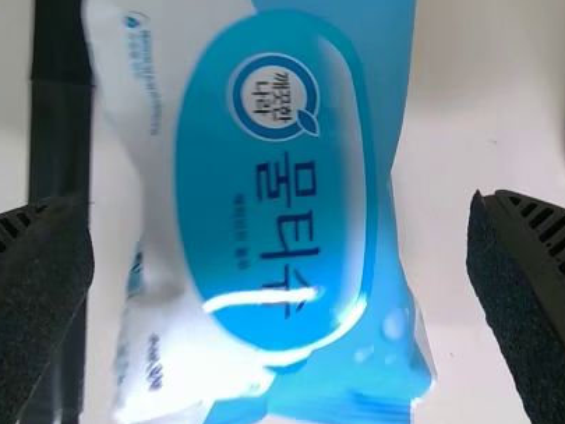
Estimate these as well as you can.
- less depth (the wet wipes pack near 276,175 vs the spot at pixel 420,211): wet wipes pack near 276,175
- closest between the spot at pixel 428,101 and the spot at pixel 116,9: spot at pixel 116,9
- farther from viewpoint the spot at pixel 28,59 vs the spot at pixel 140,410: spot at pixel 28,59
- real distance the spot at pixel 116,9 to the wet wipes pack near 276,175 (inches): 2.1
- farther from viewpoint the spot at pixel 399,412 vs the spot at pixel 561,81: spot at pixel 561,81
